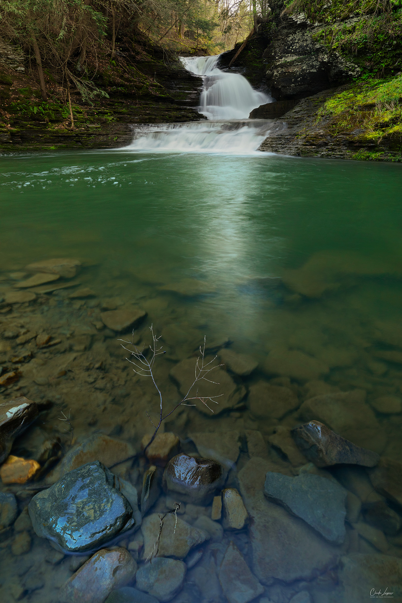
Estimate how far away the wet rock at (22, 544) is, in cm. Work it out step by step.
Endpoints: (21, 532), (21, 554)
True size ≈ 9.1 cm
Size in pixels = 554 - 532 = 22 px
Focal length ≈ 310 px
Distance from the camera = focal length · true size / size in pixels = 310 · 9.1 / 22 = 128.2 cm
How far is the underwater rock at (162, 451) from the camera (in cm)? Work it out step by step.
Endpoints: (141, 447), (180, 447)
True size ≈ 21.0 cm
Size in pixels = 180 - 141 = 39 px
Distance from the camera = focal length · true size / size in pixels = 310 · 21.0 / 39 = 166.9 cm
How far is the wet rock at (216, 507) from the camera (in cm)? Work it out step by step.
Endpoints: (217, 496), (216, 520)
True size ≈ 11.3 cm
Size in pixels = √((217 - 216)² + (520 - 496)²) = 24 px
Distance from the camera = focal length · true size / size in pixels = 310 · 11.3 / 24 = 146.0 cm
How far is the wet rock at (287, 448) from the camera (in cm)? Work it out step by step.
Endpoints: (275, 430), (306, 462)
True size ≈ 25.2 cm
Size in pixels = √((306 - 275)² + (462 - 430)²) = 45 px
Distance from the camera = focal length · true size / size in pixels = 310 · 25.2 / 45 = 173.6 cm
